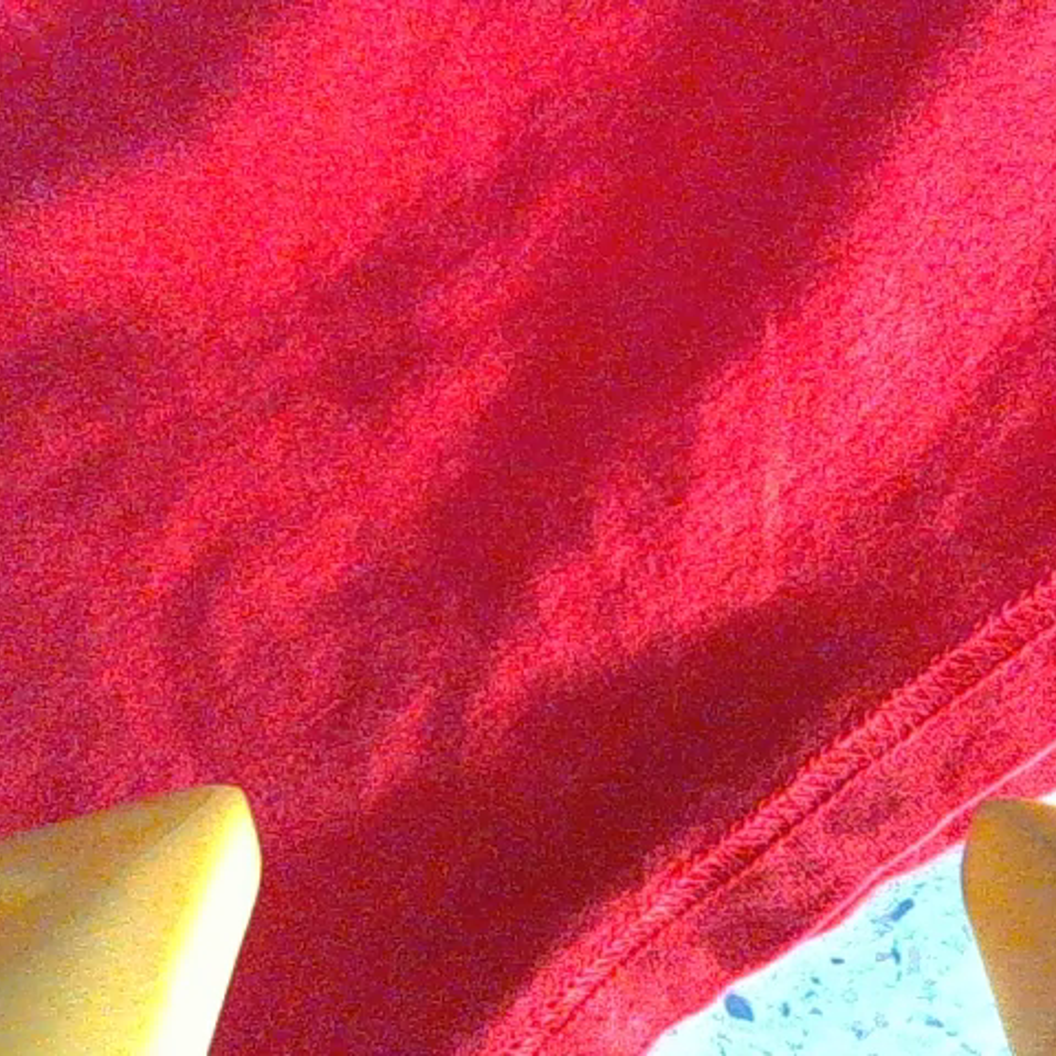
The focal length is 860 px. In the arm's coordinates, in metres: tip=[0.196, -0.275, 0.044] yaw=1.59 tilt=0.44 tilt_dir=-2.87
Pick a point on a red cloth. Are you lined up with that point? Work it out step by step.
Red cloth: at (630, 456)
Where the gripper would land: (630, 757)
Offset right in the image ≈ 0.000 m
Offset up in the image ≈ 0.043 m
Image right, in the arm's axes = (cos(yaw), sin(yaw)) = (cos(1.59), sin(1.59)) = (-0.019, 1.000)
Image up, in the arm's axes = (-sin(yaw), cos(yaw)) = (-1.000, -0.019)
Move = offset right * image right + offset up * image up = 0.000 * (-0.019, 1.000) + 0.043 * (-1.000, -0.019) = (-0.043, -0.001) m
New position = tip + move = (0.196, -0.275) + (-0.043, -0.001) = (0.153, -0.276) m
Length of the move = sqrt((-0.043)^2 + (-0.001)^2) = 0.043 m
Lined up (within 0.02 m)? 0.043 >= 0.02, so no
